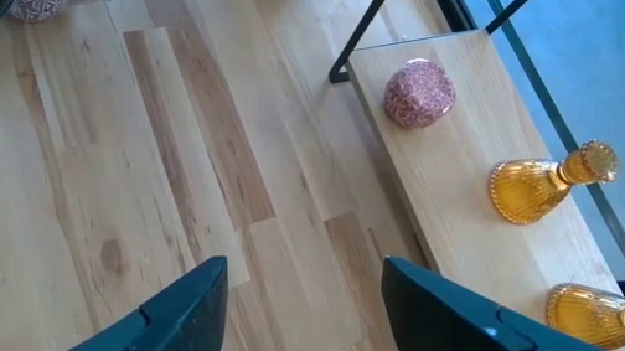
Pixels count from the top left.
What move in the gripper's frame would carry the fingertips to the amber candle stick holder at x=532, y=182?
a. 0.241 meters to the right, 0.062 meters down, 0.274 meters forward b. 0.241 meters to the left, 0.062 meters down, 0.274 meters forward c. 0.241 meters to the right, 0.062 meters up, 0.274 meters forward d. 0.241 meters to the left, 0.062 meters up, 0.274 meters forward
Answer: a
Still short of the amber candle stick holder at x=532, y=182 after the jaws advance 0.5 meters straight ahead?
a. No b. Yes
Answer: a
